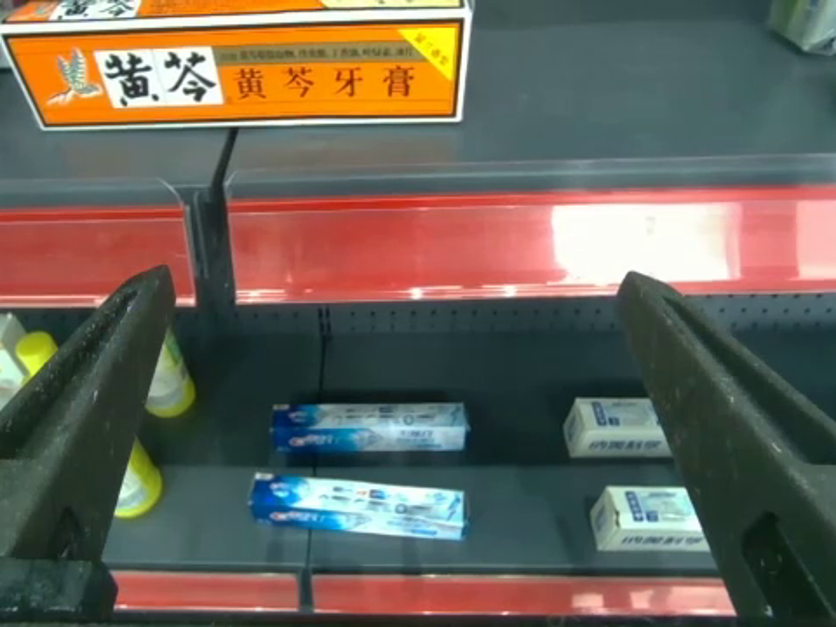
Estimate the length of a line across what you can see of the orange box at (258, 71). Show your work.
True span: about 18.8 cm
Opposite edges: (20, 82), (465, 63)
Span in pixels = sqrt((465 - 20)^2 + (82 - 63)^2) = 445 px
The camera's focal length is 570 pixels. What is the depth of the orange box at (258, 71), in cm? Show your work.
Depth = focal length * true span / span in pixels = 570 * 18.8 / 445 = 24.1 cm
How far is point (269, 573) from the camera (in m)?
0.53
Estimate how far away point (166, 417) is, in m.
0.63
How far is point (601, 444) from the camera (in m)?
0.57
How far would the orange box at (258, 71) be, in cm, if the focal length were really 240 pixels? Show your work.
Depth = focal length * true span / span in pixels = 240 * 18.8 / 445 = 10.1 cm
